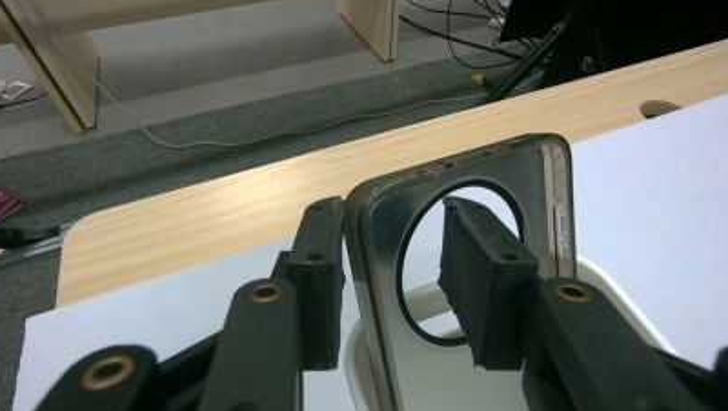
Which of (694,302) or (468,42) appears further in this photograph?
(468,42)

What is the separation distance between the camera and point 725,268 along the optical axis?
0.254 meters

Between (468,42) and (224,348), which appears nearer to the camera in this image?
(224,348)

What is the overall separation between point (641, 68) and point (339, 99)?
3.861 feet

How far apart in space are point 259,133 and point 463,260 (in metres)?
1.385

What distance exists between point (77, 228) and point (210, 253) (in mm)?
113

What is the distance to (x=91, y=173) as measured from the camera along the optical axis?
126.7 cm

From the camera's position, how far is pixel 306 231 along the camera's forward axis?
0.086 m

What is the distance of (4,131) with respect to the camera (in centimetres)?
140.3

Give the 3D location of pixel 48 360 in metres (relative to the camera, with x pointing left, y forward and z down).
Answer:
(0.173, 0.214, 0.085)

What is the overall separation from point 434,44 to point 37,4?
4.726 feet

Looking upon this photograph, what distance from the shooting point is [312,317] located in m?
0.076

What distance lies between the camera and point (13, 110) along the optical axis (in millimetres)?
1488

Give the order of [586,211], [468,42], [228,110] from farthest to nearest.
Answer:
[468,42], [228,110], [586,211]

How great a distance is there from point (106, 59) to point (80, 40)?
15.6 centimetres

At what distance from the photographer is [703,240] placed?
0.267 meters

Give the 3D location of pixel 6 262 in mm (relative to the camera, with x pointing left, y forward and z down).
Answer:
(950, 1035, 152)

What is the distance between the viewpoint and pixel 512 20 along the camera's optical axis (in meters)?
1.375

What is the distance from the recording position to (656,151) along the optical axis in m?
0.327

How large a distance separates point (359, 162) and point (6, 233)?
1167 mm

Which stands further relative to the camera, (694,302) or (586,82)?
(586,82)

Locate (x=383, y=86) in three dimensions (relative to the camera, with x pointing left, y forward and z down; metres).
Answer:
(-0.076, 1.575, -0.477)

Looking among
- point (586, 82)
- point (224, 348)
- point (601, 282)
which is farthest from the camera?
point (586, 82)
